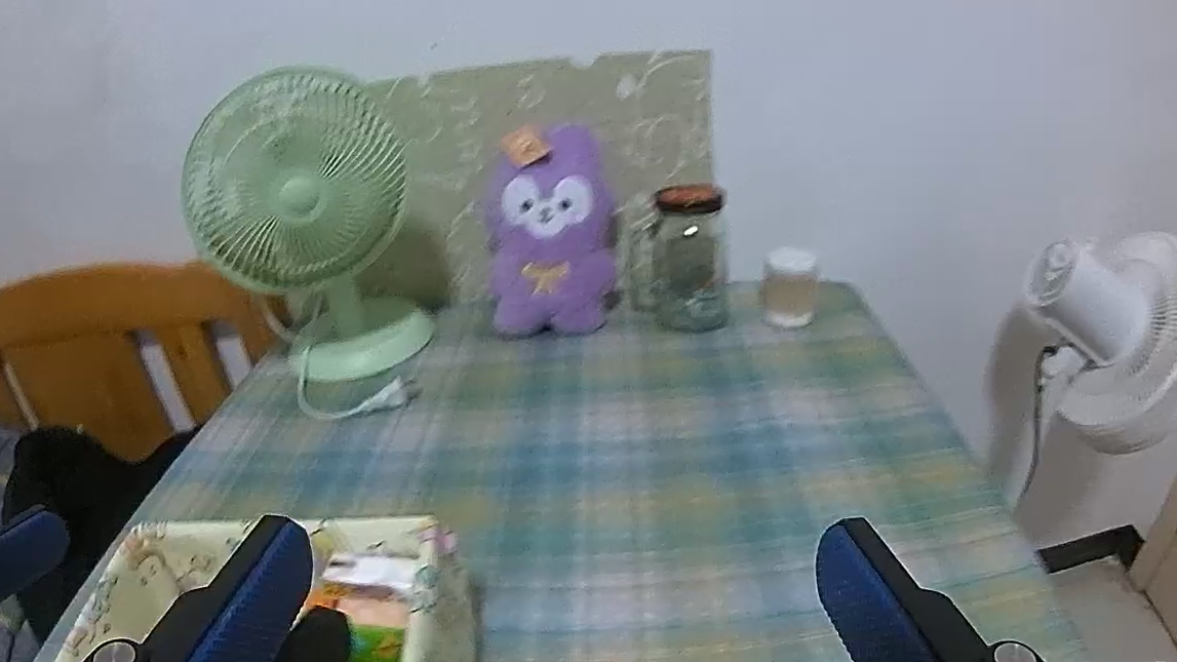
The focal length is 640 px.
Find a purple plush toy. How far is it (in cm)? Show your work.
Pixel: (547, 210)
Opposite edges: (489, 232), (608, 227)
Span in the image = sqrt((608 - 489)^2 + (232 - 227)^2) = 119 px
Physical span ≈ 12.7 cm
Depth = focal length * physical span / span in the image = 640 * 12.7 / 119 = 68.3 cm
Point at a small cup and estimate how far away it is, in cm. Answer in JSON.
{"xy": [792, 271], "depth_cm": 61.7}
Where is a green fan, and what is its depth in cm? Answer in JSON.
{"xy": [297, 168], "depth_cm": 50.6}
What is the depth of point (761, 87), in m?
0.65
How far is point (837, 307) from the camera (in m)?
0.68
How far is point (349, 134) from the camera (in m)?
0.52
